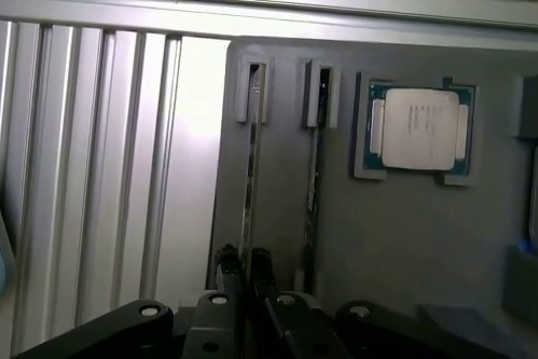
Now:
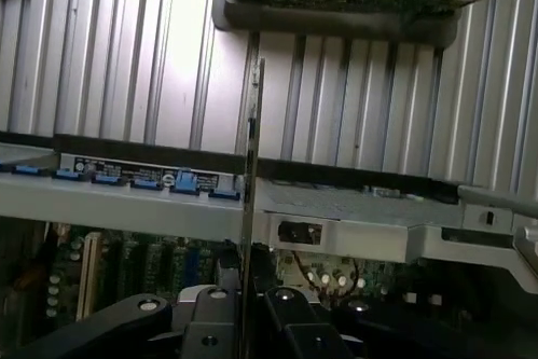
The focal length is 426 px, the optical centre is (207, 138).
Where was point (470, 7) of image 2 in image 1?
out of view
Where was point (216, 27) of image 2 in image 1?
out of view
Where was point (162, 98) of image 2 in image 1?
out of view
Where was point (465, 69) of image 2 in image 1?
out of view
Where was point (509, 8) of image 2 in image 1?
out of view
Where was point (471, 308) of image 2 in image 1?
out of view
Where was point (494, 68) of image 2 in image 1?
out of view
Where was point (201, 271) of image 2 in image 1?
out of view
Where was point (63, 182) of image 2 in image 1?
out of view
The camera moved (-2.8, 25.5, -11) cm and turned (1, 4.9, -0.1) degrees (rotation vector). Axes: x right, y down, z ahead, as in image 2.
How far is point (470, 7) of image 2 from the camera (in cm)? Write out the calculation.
Same point in image 1: out of view, so can't triangulate
Depth by eye ≈ 36.2 cm
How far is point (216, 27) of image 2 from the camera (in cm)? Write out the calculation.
Same point in image 1: out of view, so can't triangulate
Depth by eye ≈ 36.1 cm
